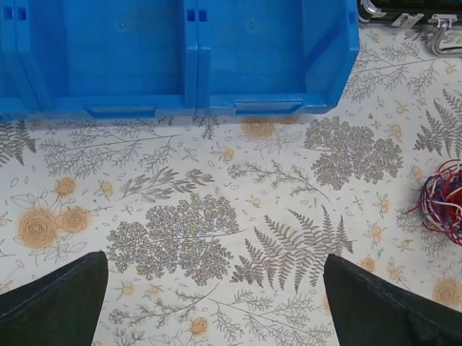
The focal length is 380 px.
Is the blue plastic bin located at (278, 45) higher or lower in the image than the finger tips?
In the image, the blue plastic bin located at (278, 45) appears higher than the finger tips.
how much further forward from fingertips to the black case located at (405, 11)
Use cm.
The black case located at (405, 11): 38.3 cm.
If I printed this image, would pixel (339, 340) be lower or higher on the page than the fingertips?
In the image, pixel (339, 340) appears lower than the fingertips.
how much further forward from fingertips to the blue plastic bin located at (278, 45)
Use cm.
The blue plastic bin located at (278, 45): 36.4 cm.
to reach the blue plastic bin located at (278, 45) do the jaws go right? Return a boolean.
true
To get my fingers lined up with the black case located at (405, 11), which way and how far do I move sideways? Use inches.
About 8.6 in right, I think.
